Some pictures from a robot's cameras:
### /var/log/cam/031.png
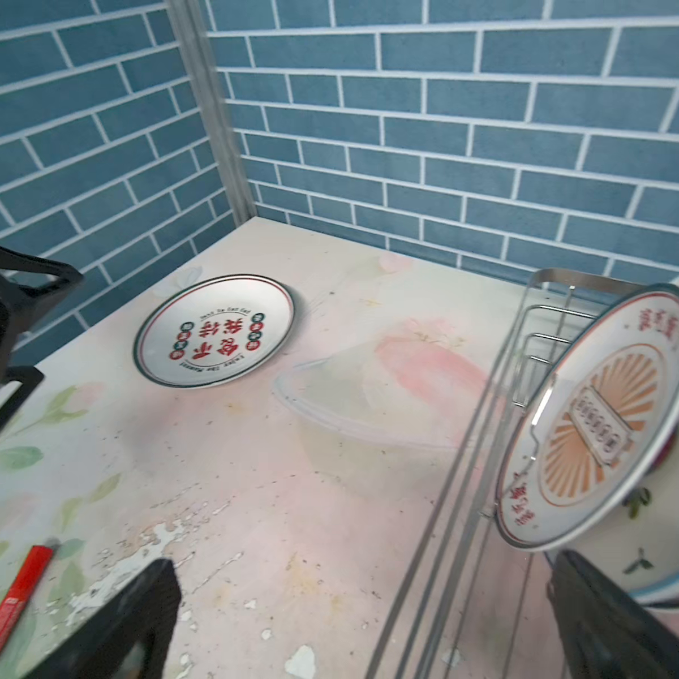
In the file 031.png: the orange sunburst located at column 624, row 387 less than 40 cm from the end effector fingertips Yes.
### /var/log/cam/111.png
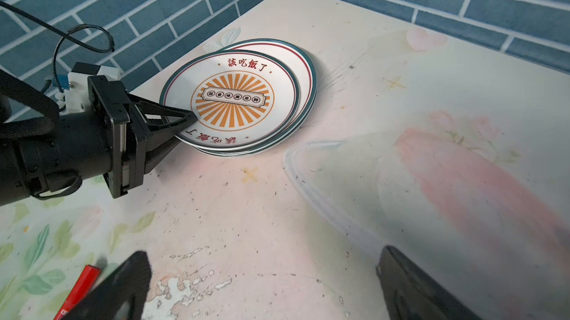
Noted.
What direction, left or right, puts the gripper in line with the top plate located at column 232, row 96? From what I can see, left.
